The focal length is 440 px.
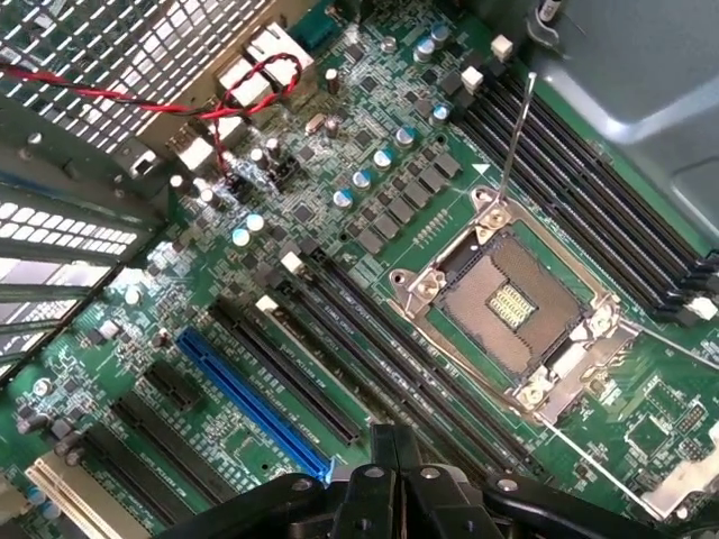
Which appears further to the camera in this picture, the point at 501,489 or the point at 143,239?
the point at 143,239

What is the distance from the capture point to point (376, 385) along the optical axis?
0.21 meters

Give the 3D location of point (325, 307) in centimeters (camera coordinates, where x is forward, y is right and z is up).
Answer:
(20.9, -1.6, -1.5)

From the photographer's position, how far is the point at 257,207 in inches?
8.26

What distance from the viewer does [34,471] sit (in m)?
0.19

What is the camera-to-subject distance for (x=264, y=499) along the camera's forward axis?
0.09 metres

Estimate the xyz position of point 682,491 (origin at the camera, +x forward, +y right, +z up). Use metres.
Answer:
(0.157, 0.116, -0.078)

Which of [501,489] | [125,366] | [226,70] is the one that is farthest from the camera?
[125,366]

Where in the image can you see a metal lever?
[515, 135]

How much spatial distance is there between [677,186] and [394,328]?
0.15 m

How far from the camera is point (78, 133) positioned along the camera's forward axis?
14.9 centimetres

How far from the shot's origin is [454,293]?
209 millimetres

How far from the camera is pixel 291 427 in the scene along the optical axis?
0.20 meters

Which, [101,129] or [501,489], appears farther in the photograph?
[101,129]

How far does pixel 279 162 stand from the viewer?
210mm

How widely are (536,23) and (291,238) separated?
0.478 feet

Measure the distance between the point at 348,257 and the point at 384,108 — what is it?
0.244 feet

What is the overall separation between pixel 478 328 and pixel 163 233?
0.511 ft

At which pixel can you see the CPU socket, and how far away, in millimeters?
(512, 303), 211 millimeters
